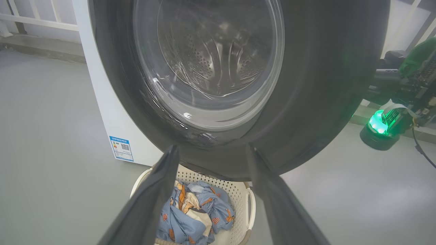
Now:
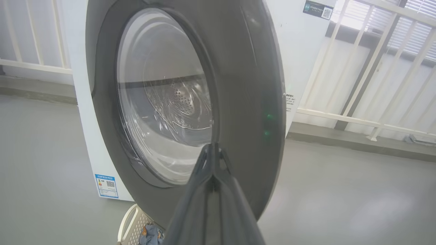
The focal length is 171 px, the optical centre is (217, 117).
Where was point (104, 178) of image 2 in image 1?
[118, 141]
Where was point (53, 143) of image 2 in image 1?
[73, 102]
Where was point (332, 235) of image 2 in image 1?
[354, 221]
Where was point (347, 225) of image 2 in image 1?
[371, 212]
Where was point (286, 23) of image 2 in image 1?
out of view
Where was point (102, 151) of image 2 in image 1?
[114, 113]
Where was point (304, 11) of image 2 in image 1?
out of view
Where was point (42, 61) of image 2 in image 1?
[58, 19]
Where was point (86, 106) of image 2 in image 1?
[93, 62]
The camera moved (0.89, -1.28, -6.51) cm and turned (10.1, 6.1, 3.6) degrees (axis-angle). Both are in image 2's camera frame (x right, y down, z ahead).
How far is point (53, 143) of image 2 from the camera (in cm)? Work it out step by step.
In image 1: (73, 102)
Lens distortion: too large to triangulate
Estimated depth ≈ 78.4 cm
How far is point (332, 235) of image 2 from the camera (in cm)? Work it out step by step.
In image 1: (354, 221)
Lens distortion: too large to triangulate
Estimated depth ≈ 58.3 cm
